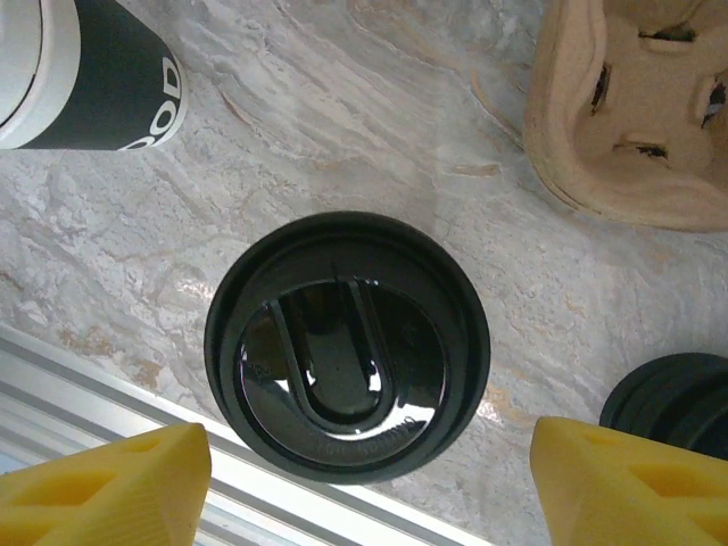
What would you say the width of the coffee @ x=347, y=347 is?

88 millimetres

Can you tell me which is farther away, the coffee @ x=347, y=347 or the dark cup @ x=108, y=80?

The dark cup

